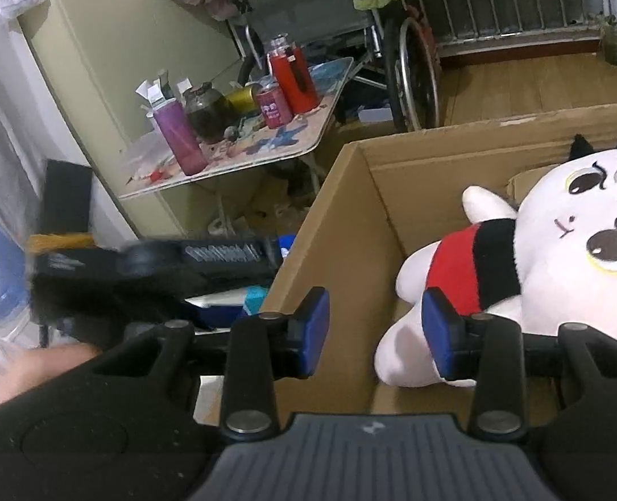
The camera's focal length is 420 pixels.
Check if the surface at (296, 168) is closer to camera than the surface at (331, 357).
No
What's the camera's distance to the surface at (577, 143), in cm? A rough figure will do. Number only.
23
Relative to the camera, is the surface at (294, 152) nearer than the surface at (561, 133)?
No
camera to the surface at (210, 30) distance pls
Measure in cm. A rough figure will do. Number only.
155
